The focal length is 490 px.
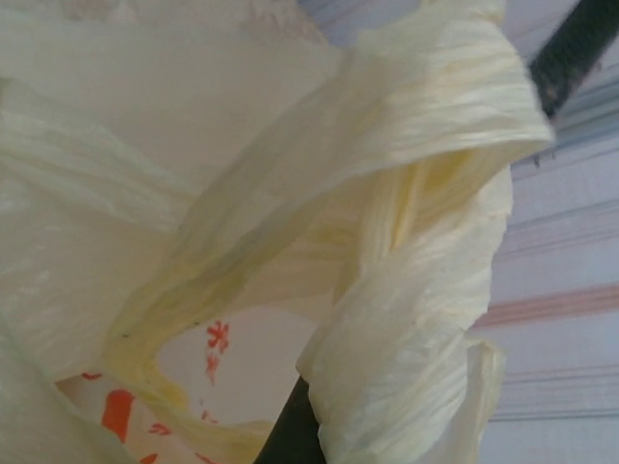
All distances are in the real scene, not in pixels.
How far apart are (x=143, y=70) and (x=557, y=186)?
615 mm

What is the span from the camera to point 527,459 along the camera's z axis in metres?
0.56

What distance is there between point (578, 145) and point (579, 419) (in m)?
0.41

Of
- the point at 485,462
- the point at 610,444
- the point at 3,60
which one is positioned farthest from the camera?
the point at 485,462

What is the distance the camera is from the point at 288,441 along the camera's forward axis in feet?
0.23

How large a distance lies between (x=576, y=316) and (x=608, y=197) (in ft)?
0.60

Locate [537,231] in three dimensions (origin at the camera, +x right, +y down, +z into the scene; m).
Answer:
(0.334, -0.001, 0.702)

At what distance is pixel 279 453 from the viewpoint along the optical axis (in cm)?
6.7

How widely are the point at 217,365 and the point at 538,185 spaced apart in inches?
23.59

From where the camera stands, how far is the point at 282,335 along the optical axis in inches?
16.14

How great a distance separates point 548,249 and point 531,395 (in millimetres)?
205

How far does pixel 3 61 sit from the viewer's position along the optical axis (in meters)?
0.28

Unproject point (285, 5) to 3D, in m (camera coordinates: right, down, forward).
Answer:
(-0.027, -0.264, 0.563)

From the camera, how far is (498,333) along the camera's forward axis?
0.66 meters

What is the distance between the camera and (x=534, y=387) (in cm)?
59.4

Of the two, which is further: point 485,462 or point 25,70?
point 485,462

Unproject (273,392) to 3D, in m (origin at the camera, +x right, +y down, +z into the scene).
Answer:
(-0.028, 0.126, 0.386)

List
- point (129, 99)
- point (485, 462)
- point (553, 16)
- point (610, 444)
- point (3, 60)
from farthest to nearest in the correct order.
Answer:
point (553, 16) → point (485, 462) → point (610, 444) → point (129, 99) → point (3, 60)

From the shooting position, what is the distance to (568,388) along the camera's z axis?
22.41 inches

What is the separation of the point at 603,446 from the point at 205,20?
0.60 meters

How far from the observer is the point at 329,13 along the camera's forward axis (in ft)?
2.21

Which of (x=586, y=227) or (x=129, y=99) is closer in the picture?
(x=129, y=99)
